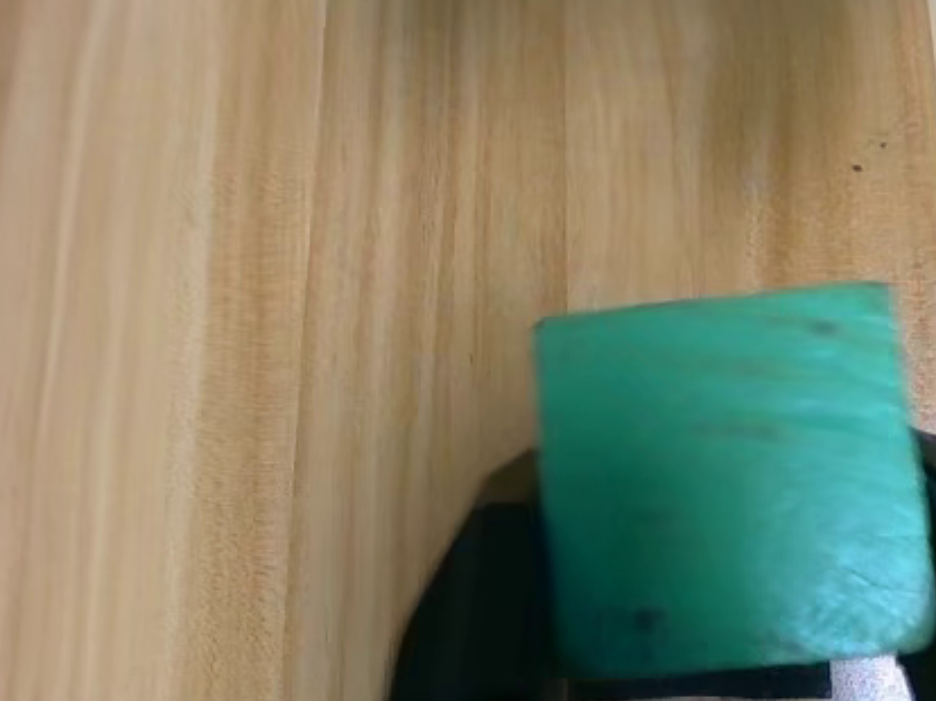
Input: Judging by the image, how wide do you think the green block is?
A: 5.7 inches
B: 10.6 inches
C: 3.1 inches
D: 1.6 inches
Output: D
